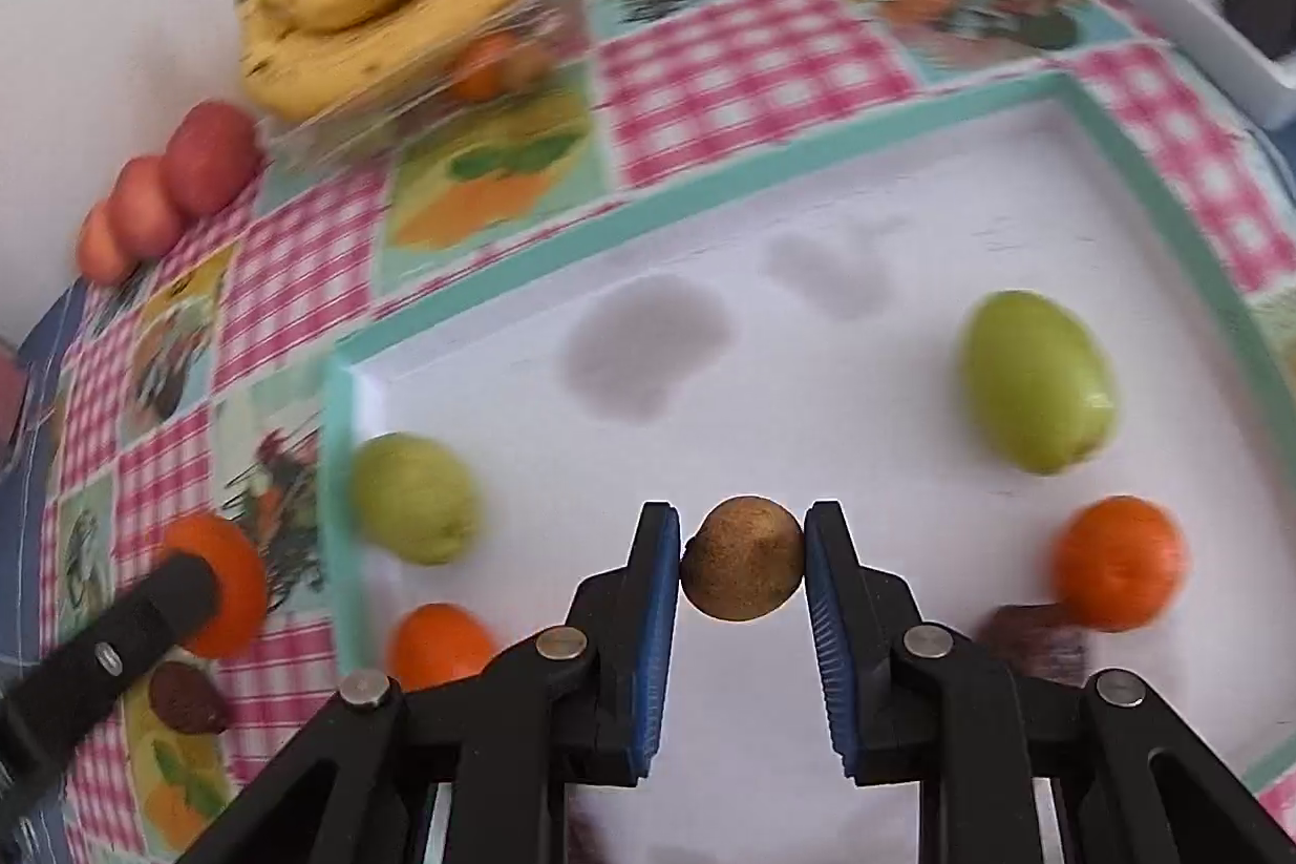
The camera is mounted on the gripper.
Starting from the dark wrinkled fruit at column 1037, row 641, which way in the image do you go to reach the white tray at column 821, row 272: up or down?
=> Up
Which vertical direction in the image is the white tray at column 821, row 272 from the small brown fruit at column 745, row 561? Answer up or down.
=> Up
In this image, would the dark wrinkled fruit at column 1037, row 641 be right or left of the small brown fruit at column 745, row 561?
=> Right
which way does the white tray at column 821, row 272 need to move to get to the dark wrinkled fruit at column 1037, row 641? left or right?
=> Right
is the small brown fruit at column 745, row 561 farther from the camera than the white tray at column 821, row 272 or closer? one word please
=> Closer
To reach the dark wrinkled fruit at column 1037, row 641, which is stationary, would the white tray at column 821, row 272 move closer to the camera or farther from the camera?
=> Closer
Does the small brown fruit at column 745, row 561 measure over 2 inches across? Answer yes or no.
=> No
